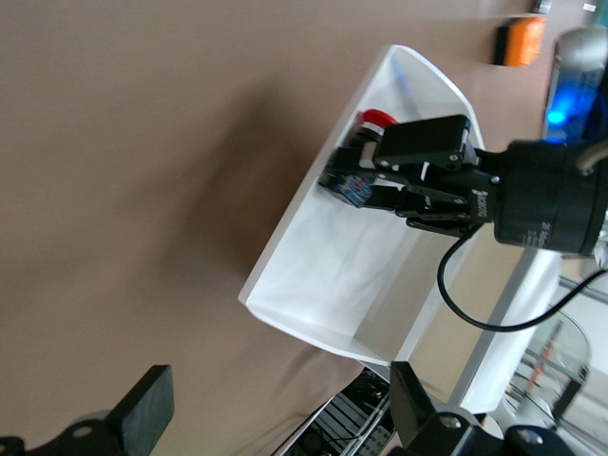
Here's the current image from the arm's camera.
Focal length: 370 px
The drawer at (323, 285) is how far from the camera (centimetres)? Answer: Roughly 40.0 centimetres from the viewpoint.
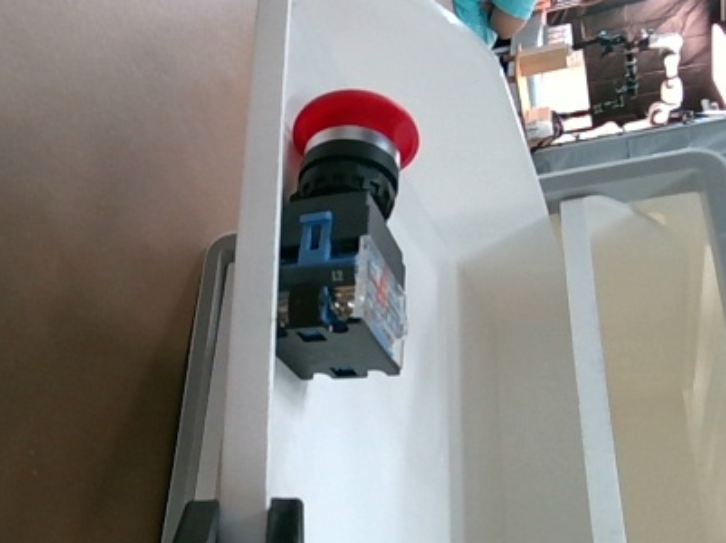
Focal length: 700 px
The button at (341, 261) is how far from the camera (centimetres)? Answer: Roughly 19.7 centimetres from the viewpoint.
